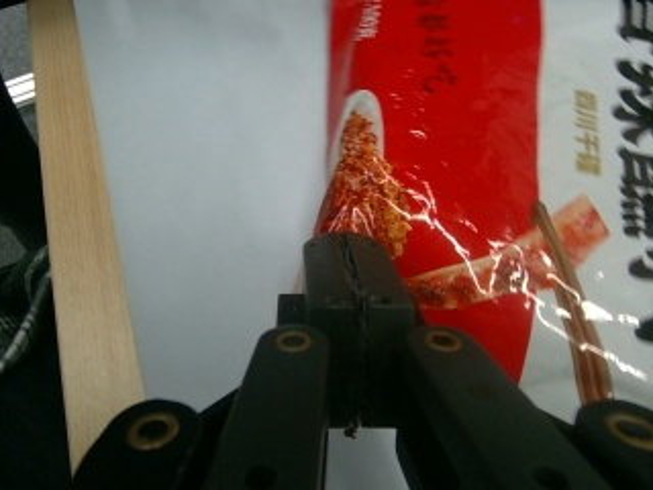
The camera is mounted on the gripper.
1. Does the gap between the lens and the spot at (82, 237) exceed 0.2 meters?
No.
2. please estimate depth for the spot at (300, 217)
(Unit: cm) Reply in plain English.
From the viewpoint of this photo, the spot at (300, 217) is 13.2 centimeters away.
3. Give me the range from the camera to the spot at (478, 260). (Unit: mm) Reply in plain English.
The z-distance from the camera to the spot at (478, 260) is 101 millimeters.
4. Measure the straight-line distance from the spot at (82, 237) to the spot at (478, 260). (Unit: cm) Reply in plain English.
From the spot at (82, 237) to the spot at (478, 260) it is 11.4 centimeters.
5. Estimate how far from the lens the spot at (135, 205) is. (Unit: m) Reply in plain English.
The spot at (135, 205) is at a depth of 0.134 meters.
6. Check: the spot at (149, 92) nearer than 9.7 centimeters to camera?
No.
